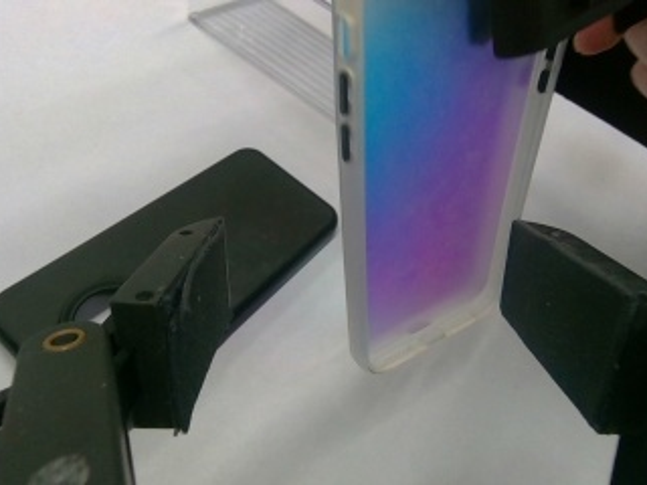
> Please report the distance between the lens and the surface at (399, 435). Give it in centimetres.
20.1 cm
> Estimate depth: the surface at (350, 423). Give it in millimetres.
199 mm
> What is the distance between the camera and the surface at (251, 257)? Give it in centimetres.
22.4 cm
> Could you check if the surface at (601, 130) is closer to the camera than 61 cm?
yep
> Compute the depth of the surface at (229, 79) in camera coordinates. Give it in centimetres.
31.9 cm
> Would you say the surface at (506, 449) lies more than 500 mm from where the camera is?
nope
